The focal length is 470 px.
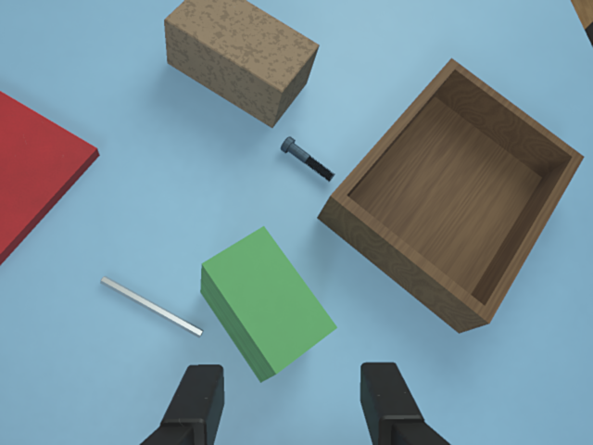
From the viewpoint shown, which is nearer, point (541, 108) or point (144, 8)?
point (144, 8)

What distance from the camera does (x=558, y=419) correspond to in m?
0.32

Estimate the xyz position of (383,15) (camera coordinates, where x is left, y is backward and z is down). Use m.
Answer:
(-0.080, -0.432, -0.190)

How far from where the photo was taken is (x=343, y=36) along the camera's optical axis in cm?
41.2

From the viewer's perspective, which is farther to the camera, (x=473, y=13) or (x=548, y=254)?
(x=473, y=13)

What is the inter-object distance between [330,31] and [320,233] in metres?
0.19

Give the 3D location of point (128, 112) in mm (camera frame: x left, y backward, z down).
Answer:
(122, -342, -80)

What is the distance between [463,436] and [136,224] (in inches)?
9.95

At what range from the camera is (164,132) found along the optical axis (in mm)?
342

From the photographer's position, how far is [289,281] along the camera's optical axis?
252mm

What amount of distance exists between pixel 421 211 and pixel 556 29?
0.28 m

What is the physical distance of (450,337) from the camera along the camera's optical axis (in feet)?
1.07

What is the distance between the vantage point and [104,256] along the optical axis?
11.79 inches

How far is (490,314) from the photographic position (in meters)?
0.30

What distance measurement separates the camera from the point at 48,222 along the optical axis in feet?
0.99

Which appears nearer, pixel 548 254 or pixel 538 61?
pixel 548 254

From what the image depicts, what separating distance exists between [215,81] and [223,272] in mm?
168
